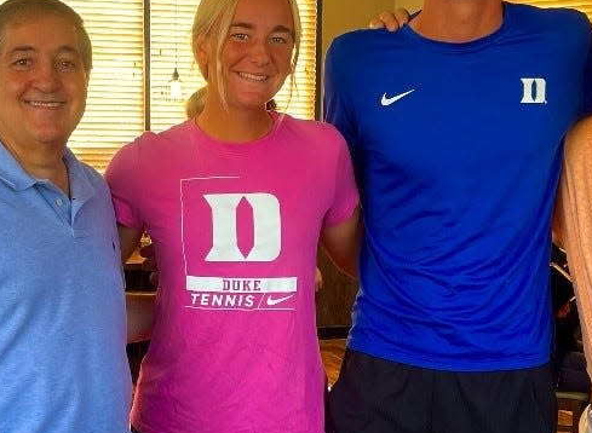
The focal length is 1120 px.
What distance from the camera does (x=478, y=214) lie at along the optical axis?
2151 mm

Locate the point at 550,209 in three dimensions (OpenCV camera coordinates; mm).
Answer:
(486, -10, 2208)

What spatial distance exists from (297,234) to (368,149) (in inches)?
11.6

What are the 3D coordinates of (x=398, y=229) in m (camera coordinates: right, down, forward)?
(0.20, 0.03, 2.20)

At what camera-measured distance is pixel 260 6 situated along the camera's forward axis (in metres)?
2.07

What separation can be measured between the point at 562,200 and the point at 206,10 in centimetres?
77

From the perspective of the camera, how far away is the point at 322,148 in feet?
6.99

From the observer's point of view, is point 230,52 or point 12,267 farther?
point 230,52

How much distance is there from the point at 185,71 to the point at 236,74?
7194mm

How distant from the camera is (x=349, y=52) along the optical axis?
7.66 ft

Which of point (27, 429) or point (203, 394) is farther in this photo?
point (203, 394)

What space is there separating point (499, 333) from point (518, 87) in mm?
467

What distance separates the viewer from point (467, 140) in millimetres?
2166

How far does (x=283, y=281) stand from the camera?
2.03m

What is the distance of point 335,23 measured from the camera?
958cm

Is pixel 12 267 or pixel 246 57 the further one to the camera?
pixel 246 57

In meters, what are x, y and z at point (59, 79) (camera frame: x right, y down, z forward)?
(-0.37, -0.22, 1.77)

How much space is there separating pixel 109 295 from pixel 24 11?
18.7 inches

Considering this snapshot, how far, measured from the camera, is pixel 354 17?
31.5 feet

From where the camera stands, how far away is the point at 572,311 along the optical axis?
16.5 ft

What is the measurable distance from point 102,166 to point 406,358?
7.22 m
